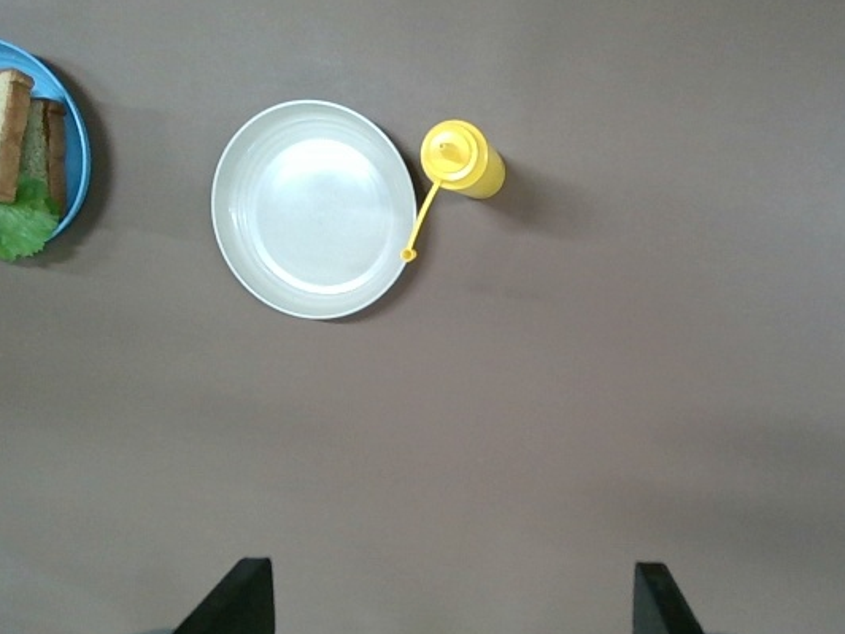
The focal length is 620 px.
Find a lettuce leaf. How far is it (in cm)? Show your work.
Position in the image: (21, 226)
Opposite edges: (23, 177), (23, 255)
Size in the image = 255 − 177 = 78 px
True size ≈ 7.5 cm
Depth = focal length × true size / size in the image = 620 × 7.5 / 78 = 59.6 cm
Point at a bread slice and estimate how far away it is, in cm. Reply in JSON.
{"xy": [42, 162], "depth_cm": 59.1}
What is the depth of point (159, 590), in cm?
69.7
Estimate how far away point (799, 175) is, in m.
0.533
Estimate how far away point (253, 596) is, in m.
0.138
